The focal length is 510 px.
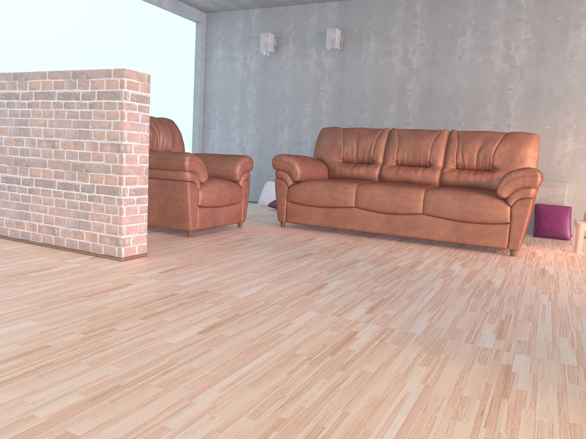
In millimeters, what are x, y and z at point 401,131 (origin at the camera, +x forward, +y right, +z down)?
(4813, 1029, -833)

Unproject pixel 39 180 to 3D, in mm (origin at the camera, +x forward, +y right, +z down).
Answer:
(3106, -1550, -240)

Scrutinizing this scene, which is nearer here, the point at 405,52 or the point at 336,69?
the point at 405,52

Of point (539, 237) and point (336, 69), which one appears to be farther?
point (336, 69)

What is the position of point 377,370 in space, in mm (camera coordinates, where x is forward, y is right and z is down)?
(1560, 259, 465)

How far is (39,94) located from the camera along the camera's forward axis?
9.98 feet

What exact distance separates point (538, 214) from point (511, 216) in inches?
57.3

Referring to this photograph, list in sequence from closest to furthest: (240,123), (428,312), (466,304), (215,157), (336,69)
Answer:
(428,312), (466,304), (215,157), (336,69), (240,123)

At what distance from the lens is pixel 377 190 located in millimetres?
4112

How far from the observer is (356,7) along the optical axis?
5850mm

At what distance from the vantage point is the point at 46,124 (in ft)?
9.97

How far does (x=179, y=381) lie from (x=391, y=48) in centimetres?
511

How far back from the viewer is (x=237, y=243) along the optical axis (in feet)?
11.9

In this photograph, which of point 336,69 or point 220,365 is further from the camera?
point 336,69

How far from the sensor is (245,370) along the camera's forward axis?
1.51m

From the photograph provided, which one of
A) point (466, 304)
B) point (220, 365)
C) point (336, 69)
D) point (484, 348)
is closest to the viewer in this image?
point (220, 365)

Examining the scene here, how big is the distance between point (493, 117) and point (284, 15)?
2.81 metres

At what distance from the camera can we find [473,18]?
530cm

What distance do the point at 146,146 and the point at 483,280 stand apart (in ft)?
6.82

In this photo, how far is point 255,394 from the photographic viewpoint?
1.36m

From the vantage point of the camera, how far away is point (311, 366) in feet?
5.14

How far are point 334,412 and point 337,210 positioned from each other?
3075 mm

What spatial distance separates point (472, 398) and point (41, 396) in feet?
3.75
